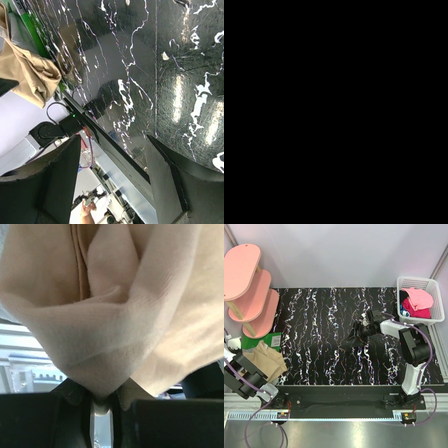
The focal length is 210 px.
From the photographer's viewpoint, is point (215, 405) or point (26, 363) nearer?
point (215, 405)

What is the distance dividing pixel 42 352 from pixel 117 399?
0.764ft

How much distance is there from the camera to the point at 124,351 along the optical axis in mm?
85

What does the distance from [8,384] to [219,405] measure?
37.3 cm

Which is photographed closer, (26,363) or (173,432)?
(173,432)

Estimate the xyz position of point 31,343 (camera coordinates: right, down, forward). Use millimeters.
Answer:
(-109, 10, 277)

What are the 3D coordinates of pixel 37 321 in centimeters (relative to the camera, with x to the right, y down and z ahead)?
(-2.9, -0.6, 7.8)

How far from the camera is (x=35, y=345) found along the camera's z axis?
280mm

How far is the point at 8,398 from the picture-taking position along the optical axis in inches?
1.30

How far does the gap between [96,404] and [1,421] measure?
0.068 meters

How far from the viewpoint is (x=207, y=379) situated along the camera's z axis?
286 mm

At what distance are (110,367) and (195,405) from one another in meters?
0.053

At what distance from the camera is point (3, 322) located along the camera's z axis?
25.3 cm

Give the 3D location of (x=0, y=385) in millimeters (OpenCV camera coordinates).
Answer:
(-186, 82, 336)

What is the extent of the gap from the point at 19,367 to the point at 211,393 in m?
0.277

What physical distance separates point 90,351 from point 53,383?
299 millimetres

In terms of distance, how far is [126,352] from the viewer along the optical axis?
0.281 ft

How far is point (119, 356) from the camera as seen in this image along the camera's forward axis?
0.085m

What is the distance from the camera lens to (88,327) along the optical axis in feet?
0.239

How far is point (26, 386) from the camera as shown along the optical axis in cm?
34.8

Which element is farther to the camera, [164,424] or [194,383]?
[194,383]
